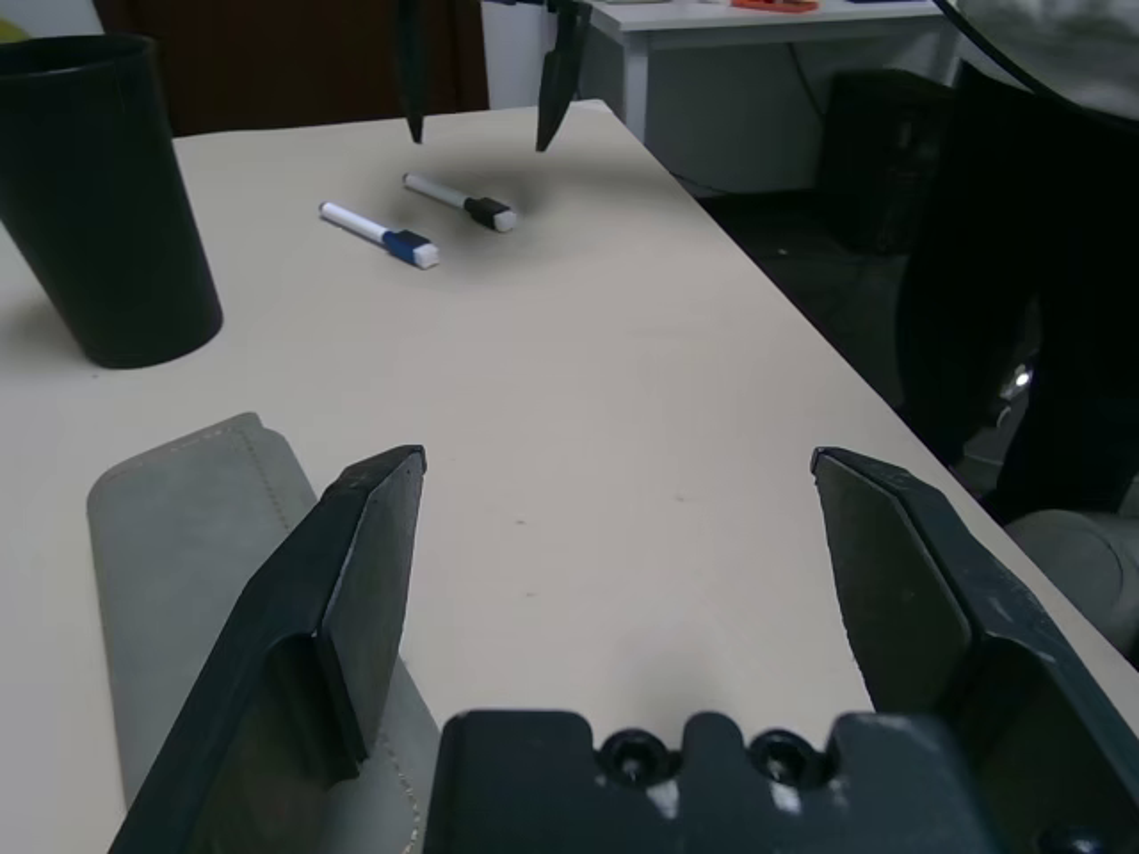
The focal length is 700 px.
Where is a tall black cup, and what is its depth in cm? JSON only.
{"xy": [96, 214], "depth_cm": 25.9}
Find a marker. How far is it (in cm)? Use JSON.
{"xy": [410, 248], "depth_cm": 37.1}
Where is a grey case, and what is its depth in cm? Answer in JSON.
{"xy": [191, 515], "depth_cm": 18.8}
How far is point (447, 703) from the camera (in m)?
0.17
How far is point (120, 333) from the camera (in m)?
0.29
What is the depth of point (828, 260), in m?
2.15
